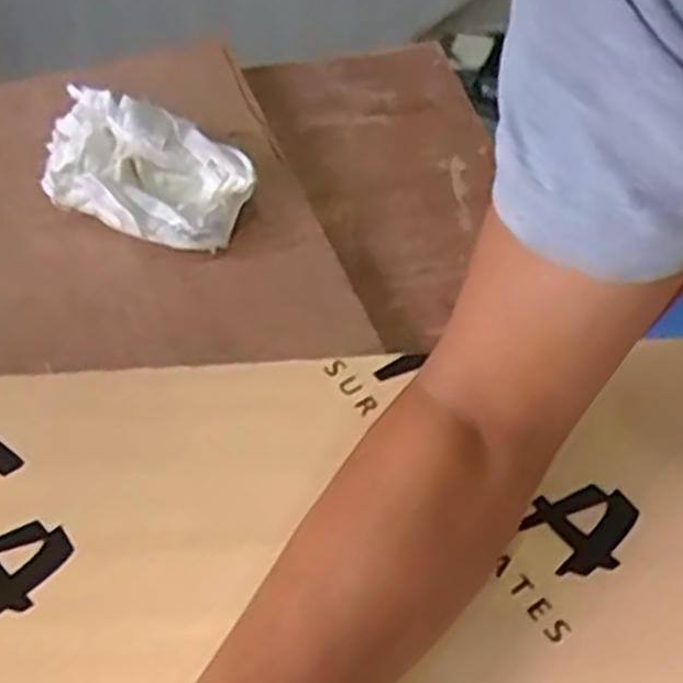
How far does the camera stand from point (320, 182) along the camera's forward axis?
2.068ft

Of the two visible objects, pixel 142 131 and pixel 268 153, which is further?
pixel 268 153

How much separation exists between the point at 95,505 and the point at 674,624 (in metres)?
0.301

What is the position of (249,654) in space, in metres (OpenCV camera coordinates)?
(-0.039, 0.132, 0.355)

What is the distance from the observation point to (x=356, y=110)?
0.691m

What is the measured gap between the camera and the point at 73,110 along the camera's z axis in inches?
23.56

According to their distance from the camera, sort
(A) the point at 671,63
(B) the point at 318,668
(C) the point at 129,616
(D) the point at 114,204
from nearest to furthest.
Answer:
(A) the point at 671,63 → (B) the point at 318,668 → (C) the point at 129,616 → (D) the point at 114,204

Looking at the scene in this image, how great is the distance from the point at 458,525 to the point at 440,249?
267mm

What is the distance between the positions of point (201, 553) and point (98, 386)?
4.68 inches

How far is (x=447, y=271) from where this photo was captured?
596 mm

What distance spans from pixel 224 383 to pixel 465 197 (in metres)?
0.246

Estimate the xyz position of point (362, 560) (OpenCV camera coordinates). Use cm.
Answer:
(0.9, 9.5, 36.9)

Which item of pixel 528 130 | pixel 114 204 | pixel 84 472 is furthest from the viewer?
pixel 114 204

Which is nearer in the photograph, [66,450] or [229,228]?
[66,450]

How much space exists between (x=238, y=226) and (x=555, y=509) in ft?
0.903

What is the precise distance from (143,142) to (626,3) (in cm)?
38.1

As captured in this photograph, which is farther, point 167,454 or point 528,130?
point 167,454

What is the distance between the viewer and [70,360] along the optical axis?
0.515 metres

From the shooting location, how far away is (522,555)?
1.449 feet

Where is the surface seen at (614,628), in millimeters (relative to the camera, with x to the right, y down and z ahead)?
(134, 142, 425)

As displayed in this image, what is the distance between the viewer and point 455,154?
0.659 meters

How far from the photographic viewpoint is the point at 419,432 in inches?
15.46

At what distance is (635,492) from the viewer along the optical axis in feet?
1.546
